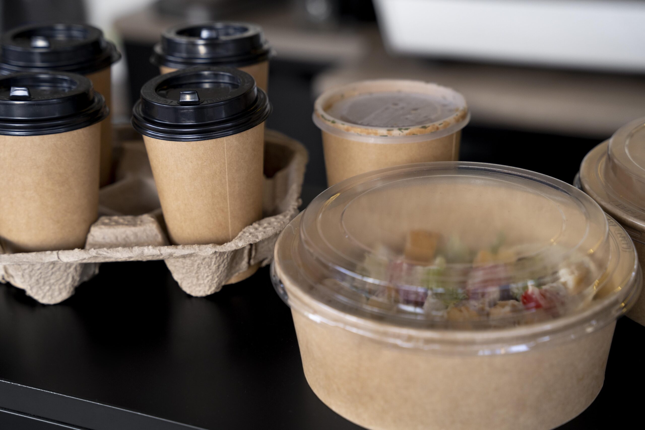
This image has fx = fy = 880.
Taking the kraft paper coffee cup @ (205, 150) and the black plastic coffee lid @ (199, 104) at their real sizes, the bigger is the kraft paper coffee cup.
